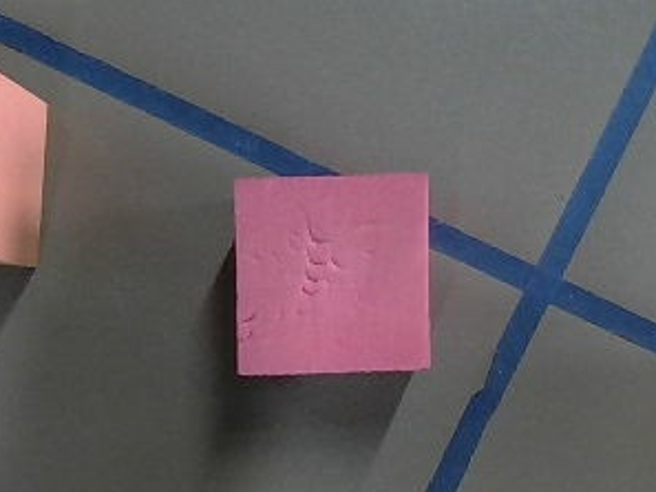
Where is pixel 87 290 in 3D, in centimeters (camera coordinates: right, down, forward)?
(-8.8, 1.6, 37.4)

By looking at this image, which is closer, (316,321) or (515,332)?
(316,321)

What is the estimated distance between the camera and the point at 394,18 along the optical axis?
0.377m

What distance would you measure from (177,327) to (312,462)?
0.070 metres

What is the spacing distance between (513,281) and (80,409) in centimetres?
16.5

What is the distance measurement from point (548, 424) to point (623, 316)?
4.7cm

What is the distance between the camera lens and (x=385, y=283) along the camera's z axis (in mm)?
314

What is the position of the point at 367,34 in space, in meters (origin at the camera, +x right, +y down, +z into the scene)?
(0.014, -0.076, 0.377)

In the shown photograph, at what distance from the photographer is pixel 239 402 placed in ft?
1.212

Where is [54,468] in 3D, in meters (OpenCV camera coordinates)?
(-0.101, 0.082, 0.370)

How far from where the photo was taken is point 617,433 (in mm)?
364

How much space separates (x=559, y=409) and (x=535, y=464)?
0.86 inches

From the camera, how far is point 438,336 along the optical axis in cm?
36.9

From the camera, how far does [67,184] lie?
377 mm

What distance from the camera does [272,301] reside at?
0.315 metres

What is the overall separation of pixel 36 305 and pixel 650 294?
8.77 inches

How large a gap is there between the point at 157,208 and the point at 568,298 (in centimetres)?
15.2

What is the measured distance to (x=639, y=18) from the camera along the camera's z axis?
1.226 ft

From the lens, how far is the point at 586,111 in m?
0.372
